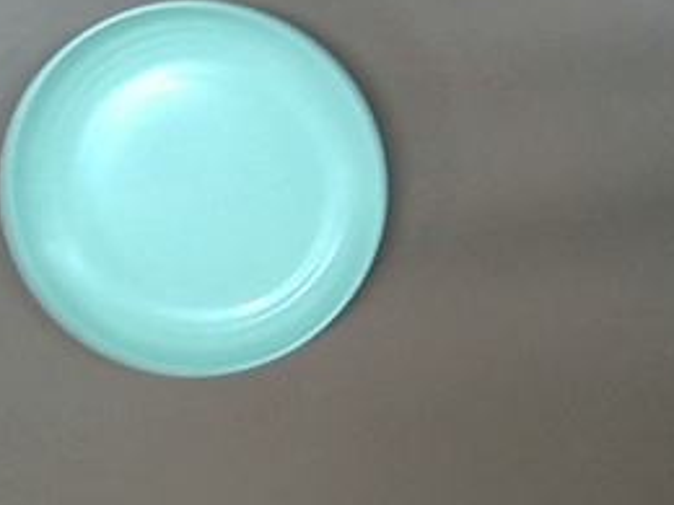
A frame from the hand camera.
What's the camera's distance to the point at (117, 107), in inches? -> 21.0 in
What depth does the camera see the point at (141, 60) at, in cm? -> 52.7 cm
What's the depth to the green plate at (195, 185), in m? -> 0.547 m
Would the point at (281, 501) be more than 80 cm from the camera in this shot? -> no
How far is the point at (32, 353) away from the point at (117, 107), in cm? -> 14.9 cm
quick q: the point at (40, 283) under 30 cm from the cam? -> no
